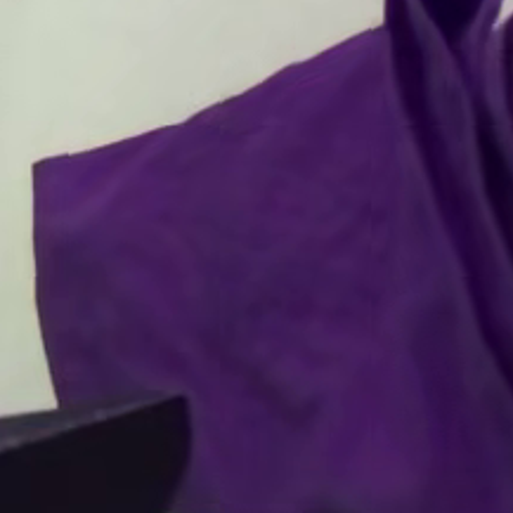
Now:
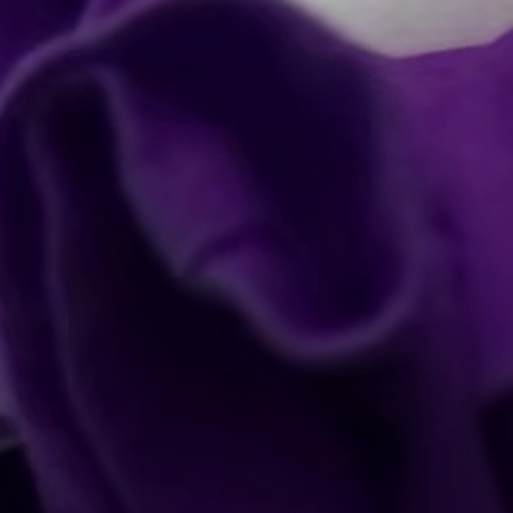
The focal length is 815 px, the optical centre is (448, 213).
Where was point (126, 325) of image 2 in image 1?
out of view
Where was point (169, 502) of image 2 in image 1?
out of view
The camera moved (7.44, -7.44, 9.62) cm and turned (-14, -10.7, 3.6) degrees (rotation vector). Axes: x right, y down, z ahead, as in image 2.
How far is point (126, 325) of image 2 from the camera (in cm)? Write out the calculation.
Same point in image 1: out of view, so can't triangulate
Depth by eye ≈ 6.0 cm
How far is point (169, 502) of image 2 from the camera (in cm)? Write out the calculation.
Same point in image 1: out of view, so can't triangulate
Depth by eye ≈ 5.9 cm
